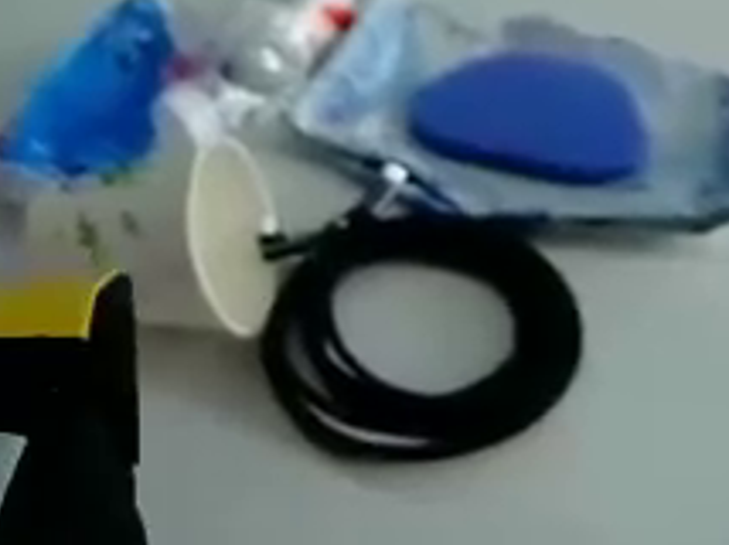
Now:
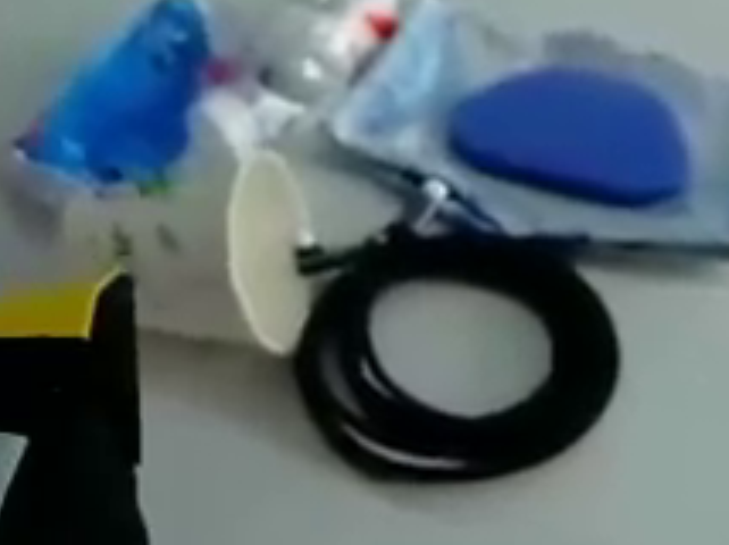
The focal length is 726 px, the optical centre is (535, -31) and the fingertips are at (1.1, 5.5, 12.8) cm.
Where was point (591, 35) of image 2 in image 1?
[548, 21]
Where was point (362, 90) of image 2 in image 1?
[322, 80]
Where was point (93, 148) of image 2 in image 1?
[62, 147]
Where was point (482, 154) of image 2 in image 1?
[441, 139]
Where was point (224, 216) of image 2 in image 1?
[183, 201]
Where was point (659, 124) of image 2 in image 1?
[617, 104]
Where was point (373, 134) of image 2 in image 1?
[333, 122]
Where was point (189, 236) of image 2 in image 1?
[149, 221]
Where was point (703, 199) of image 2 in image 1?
[662, 175]
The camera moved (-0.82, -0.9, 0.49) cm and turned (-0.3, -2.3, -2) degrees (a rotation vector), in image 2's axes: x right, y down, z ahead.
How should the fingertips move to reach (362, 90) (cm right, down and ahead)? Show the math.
Match in image 1: (322, 80)
Lens distortion: small
With the camera's turn undone = (322, 80) rotated by (0.3, 2.3, 2) degrees = (350, 68)
Shift in y = 68 − 90 = -22 px
Pixels from centre = 68 − (-31) = 99 px
Depth = (focal length × move down − pixels from centre × move ahead) ÷ shift = (726 × (-0.9) − 99 × 0.49) ÷ (-22) = (-653.4 − 48.51) ÷ (-22) = -701.91 ÷ (-22) = 31.9 cm
Right of the camera ≈ -7.8 cm
Down from the camera ≈ 5.5 cm
From the fingertips = (right, down, depth) − fingertips = (-7.8, 5.5, 31.9) − (1.1, 5.5, 12.8) = (-8.9, 0.0, 19.1) cm
Between the fingers? no
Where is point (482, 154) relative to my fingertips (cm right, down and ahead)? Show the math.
Match in image 1: (441, 139)
Lens distortion: small
With the camera's turn undone = (441, 139) rotated by (0.3, 2.3, 2) degrees = (465, 131)
Shift in y = 131 − 154 = -23 px
Pixels from centre = 131 − (-31) = 162 px
Depth = (focal length × move down − pixels from centre × move ahead) ÷ shift = (726 × (-0.9) − 162 × 0.49) ÷ (-23) = (-653.4 − 79.38) ÷ (-23) = -732.78 ÷ (-23) = 31.9 cm
Right of the camera ≈ -2.4 cm
Down from the camera ≈ 8.4 cm
From the fingertips = (right, down, depth) − fingertips = (-2.4, 8.4, 31.9) − (1.1, 5.5, 12.8) = (-3.5, 2.9, 19.1) cm
Between the fingers? no
